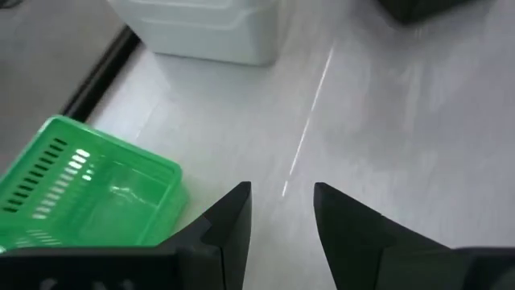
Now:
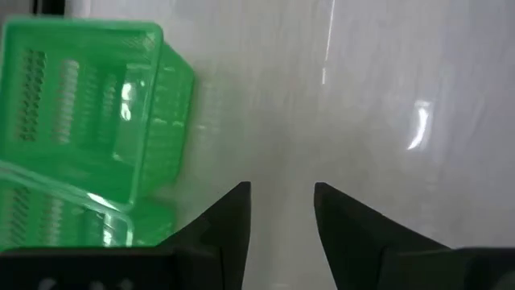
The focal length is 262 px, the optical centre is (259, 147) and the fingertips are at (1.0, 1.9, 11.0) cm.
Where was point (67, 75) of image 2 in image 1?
[75, 160]
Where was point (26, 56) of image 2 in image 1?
[51, 143]
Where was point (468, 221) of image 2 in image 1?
out of view
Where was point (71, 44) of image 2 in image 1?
[91, 140]
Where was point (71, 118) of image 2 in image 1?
[58, 197]
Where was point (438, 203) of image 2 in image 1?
out of view
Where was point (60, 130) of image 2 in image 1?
[43, 206]
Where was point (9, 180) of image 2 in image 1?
out of view
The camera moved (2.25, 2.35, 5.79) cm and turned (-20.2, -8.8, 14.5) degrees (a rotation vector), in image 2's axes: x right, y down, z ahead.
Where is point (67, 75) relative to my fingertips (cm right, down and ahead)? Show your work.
In image 1: (75, 160)
Lens distortion: small
Corrected for the turn = (75, 160) rotated by (20.2, 8.8, -14.5) degrees = (124, 108)
Shift in x = 124 - 67 = 57 px
Pixels from centre = 124 - 259 = -135 px
Depth = (focal length · move right - pixels from centre · move ahead) / shift = (262 · 2.25 - (-135) · 5.79) / 57 = (589.5 - (-781.65)) / 57 = 1371.15 / 57 = 24.1 cm
Right of the camera ≈ -18.0 cm
Down from the camera ≈ -6.7 cm
Offset = (right, down, depth) - fingertips = (-18.0, -6.7, 24.1) - (1.0, 1.9, 11.0) = (-19.0, -8.6, 13.1) cm
Between the fingers? no
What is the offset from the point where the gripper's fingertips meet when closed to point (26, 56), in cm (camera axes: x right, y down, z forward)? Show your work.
In image 1: (51, 143)
Lens distortion: small
Corrected for the turn = (51, 143) rotated by (20.2, 8.8, -14.5) degrees = (98, 98)
Shift in x = 98 - 26 = 72 px
Pixels from centre = 98 - 259 = -161 px
Depth = (focal length · move right - pixels from centre · move ahead) / shift = (262 · 2.25 - (-161) · 5.79) / 72 = (589.5 - (-932.19)) / 72 = 1521.69 / 72 = 21.1 cm
Right of the camera ≈ -19.1 cm
Down from the camera ≈ -7.4 cm
Offset = (right, down, depth) - fingertips = (-19.1, -7.4, 21.1) - (1.0, 1.9, 11.0) = (-20.1, -9.3, 10.1) cm
Between the fingers? no
